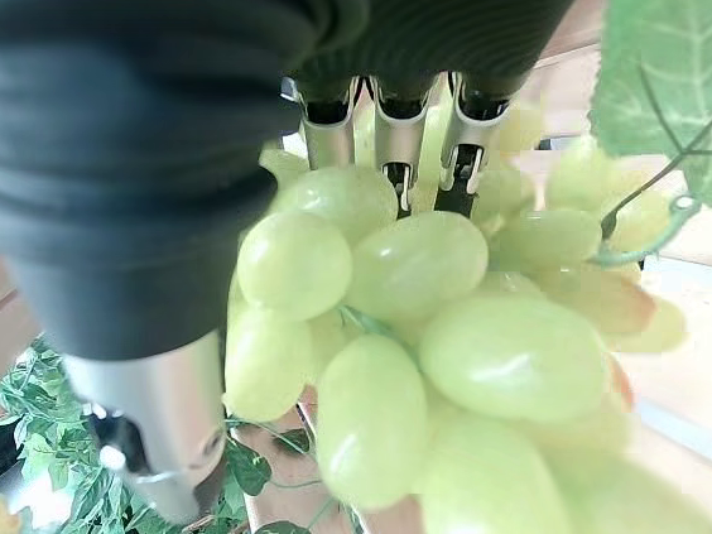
The real-world distance between the spot at (463,57) and the spot at (389,323) is approximately 6.0 cm.
Between the spot at (692,198) and the spot at (389,323), the more distant from the lens is the spot at (692,198).
In the depth comparison of the spot at (554,326) and the spot at (674,52), the closer one is the spot at (554,326).
The camera sees the spot at (463,57) at a depth of 7.8 cm.
